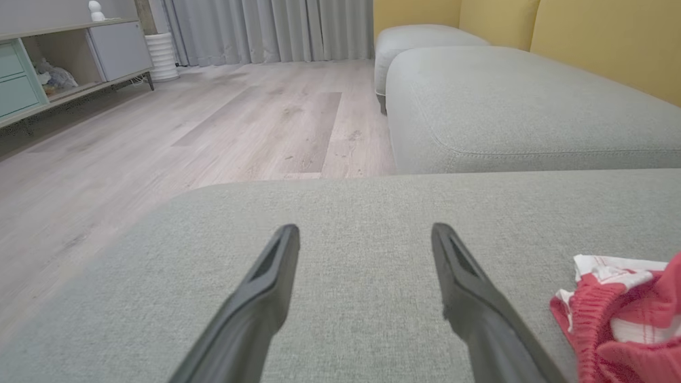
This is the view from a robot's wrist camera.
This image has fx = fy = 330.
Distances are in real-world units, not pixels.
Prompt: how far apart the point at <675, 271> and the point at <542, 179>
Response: Looks like 22.0 cm.

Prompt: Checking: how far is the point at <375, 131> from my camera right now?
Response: About 156.7 cm from the camera.

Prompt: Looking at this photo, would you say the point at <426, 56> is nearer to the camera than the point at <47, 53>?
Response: Yes.

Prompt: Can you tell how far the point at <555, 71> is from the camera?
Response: Its depth is about 87.2 cm.

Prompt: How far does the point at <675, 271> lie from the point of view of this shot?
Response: Roughly 13.8 cm.

